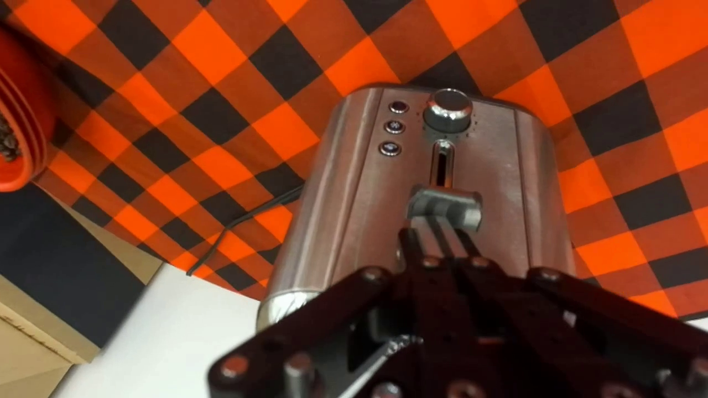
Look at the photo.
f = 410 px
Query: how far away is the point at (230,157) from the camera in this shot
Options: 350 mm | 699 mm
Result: 350 mm
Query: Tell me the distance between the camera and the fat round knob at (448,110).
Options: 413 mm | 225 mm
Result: 225 mm
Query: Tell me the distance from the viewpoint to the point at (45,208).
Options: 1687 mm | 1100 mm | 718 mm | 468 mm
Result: 718 mm
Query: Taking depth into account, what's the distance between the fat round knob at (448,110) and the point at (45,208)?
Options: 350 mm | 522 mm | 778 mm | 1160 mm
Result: 778 mm
